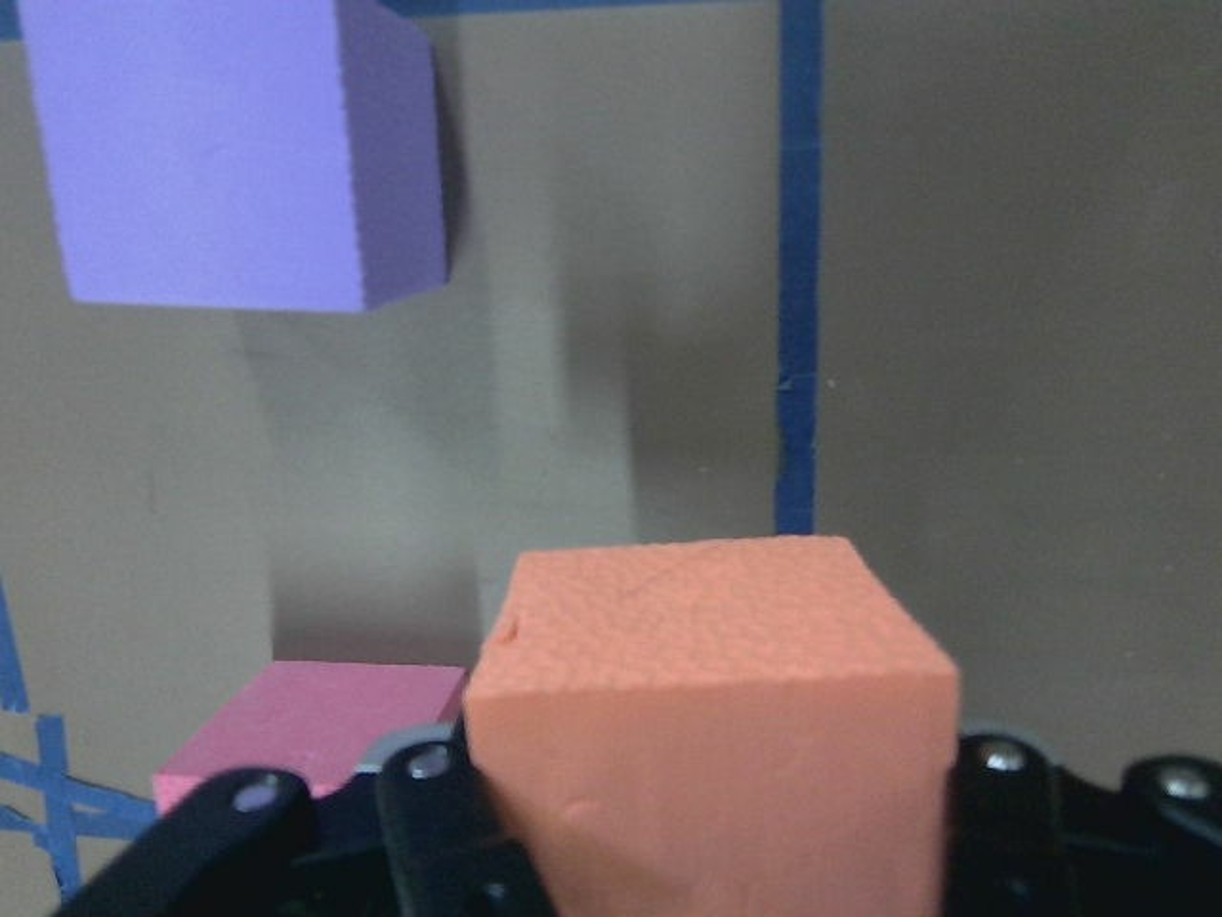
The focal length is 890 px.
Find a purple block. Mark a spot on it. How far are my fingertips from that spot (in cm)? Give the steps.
Where the fingertips would meet: at (690, 672), depth ≈ 15.9 cm
Purple block: at (239, 148), depth ≈ 16.5 cm
Forward = object depth - fingertip depth = 16.5 - 15.9 = 0.6 cm
Right of the fingertips ≈ -8.3 cm
Down from the fingertips ≈ -9.6 cm
Distance = √(forward² + right² + down²) = √(0.6² + (-8.3)² + (-9.6)²) = 12.7 cm
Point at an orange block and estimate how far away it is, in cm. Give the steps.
Location: (715, 725)
Edges: (468, 726), (955, 726)
Apparent size = 955 - 468 = 487 px
Real size ≈ 5.9 cm
Distance = focal length × real size / apparent size = 890 × 5.9 / 487 = 10.8 cm
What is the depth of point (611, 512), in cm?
24.2
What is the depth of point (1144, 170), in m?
0.207
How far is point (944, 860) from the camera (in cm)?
8.2
